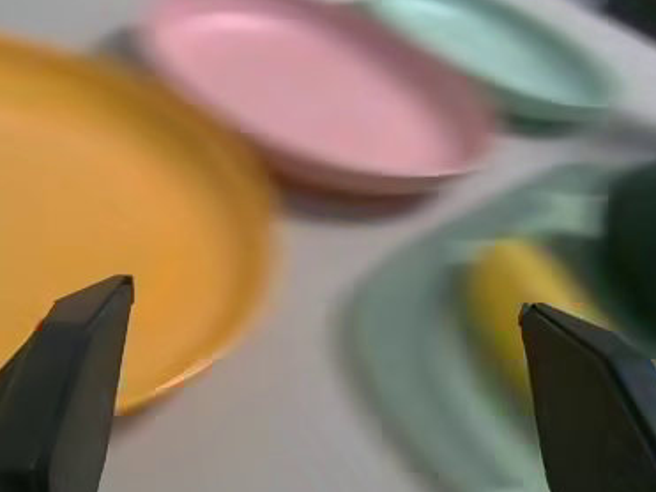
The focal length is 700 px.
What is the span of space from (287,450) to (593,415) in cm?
11.7

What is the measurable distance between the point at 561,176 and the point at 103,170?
10.20 inches

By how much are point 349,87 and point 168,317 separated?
0.216 metres

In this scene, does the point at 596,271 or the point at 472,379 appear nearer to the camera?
the point at 472,379

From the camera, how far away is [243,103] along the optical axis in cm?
34.7

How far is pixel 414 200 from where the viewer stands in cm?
33.6

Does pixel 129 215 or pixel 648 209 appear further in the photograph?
pixel 648 209

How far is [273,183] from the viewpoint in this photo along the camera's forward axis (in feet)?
1.014

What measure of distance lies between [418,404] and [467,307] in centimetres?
6.3

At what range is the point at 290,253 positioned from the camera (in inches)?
10.81

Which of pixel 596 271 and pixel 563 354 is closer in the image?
pixel 563 354

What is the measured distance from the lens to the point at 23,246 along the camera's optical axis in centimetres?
22.2

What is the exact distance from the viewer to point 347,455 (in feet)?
0.678

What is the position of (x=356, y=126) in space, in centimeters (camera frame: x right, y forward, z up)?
(1.4, 36.6, 6.1)

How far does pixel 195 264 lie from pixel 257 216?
0.032 m

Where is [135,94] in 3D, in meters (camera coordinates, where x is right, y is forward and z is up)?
(-0.082, 0.294, 0.064)

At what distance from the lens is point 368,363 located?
24.1 centimetres

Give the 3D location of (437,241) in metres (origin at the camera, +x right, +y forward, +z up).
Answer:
(0.048, 0.316, 0.002)

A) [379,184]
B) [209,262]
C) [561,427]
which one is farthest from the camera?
[379,184]

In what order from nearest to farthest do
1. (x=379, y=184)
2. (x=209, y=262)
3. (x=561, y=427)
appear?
(x=561, y=427) < (x=209, y=262) < (x=379, y=184)

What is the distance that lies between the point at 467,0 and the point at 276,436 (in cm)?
44.6

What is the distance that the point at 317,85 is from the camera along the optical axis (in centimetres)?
38.4

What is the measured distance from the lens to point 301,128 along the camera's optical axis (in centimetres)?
34.5
